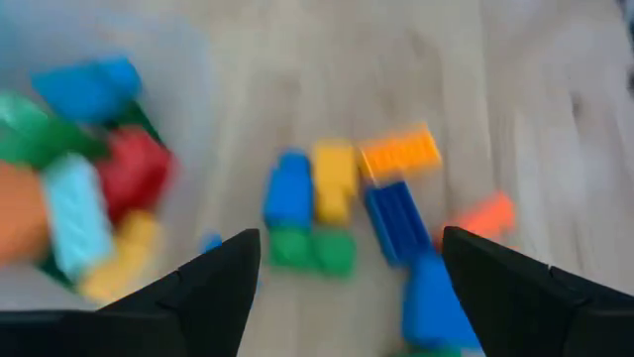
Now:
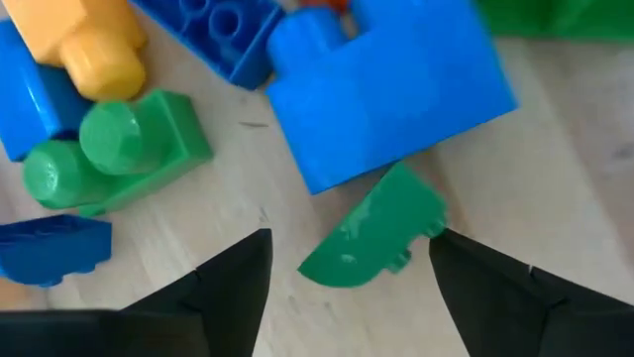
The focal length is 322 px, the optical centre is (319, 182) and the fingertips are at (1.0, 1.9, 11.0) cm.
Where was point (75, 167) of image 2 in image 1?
[305, 250]
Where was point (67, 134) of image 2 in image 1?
[307, 229]
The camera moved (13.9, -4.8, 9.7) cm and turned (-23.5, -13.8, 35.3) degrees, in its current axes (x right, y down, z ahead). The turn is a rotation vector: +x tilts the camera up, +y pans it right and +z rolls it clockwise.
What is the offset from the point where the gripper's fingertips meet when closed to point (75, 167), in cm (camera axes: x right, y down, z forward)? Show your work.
Same point in image 1: (305, 250)
Lens distortion: small
Corrected for the turn = (305, 250) rotated by (23.5, 13.8, -35.3) degrees = (382, 95)
Shift in x = 382 - 75 = 307 px
Pixels from centre = 382 - 319 = 63 px
Depth = (focal length * move right - pixels from centre * move ahead) / shift = (322 * 13.9 - 63 * 9.7) / 307 = (4475.8 - 611.1) / 307 = 3864.7 / 307 = 12.6 cm
Right of the camera ~ -9.7 cm
Down from the camera ~ -0.6 cm
Offset = (right, down, depth) - fingertips = (-9.7, -0.6, 12.6) - (1.0, 1.9, 11.0) = (-10.7, -2.5, 1.6) cm
Between the fingers? no
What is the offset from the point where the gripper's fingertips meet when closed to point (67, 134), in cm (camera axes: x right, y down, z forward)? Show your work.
Same point in image 1: (307, 229)
Lens distortion: small
Corrected for the turn = (307, 229) rotated by (23.5, 13.8, -35.3) degrees = (372, 76)
Shift in x = 372 - 67 = 305 px
Pixels from centre = 372 - 319 = 53 px
Depth = (focal length * move right - pixels from centre * move ahead) / shift = (322 * 13.9 - 53 * 9.7) / 305 = (4475.8 - 514.1) / 305 = 3961.7 / 305 = 13.0 cm
Right of the camera = (x - centre x) * depth / focal length = (67 - 319) * 13.0 / 322 = -10.2 cm
Down from the camera = (y - centre y) * depth / focal length = (134 - 182) * 13.0 / 322 = -1.9 cm
Offset = (right, down, depth) - fingertips = (-10.2, -1.9, 13.0) - (1.0, 1.9, 11.0) = (-11.2, -3.8, 2.0) cm
Between the fingers? no
